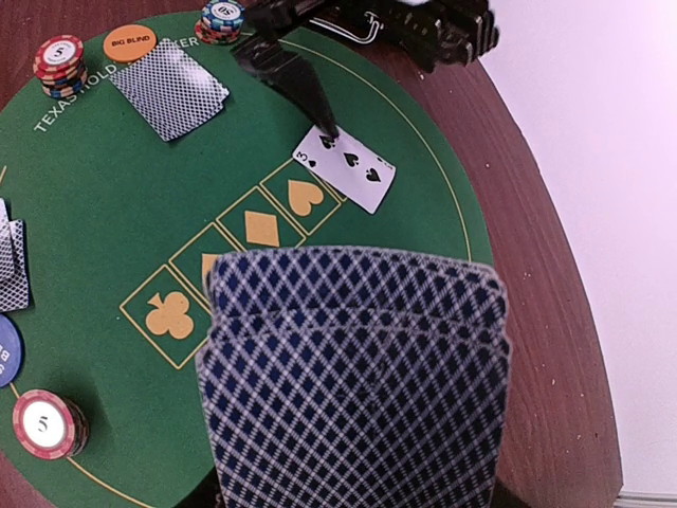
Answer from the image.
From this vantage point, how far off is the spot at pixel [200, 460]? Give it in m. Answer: 0.190 m
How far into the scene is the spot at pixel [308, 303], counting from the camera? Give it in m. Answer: 0.061 m
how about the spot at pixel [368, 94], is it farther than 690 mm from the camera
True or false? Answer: False
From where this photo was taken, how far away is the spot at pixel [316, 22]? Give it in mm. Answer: 345 mm
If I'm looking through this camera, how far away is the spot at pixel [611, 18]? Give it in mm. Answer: 311 mm
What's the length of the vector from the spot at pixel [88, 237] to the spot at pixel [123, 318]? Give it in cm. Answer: 5.9 cm
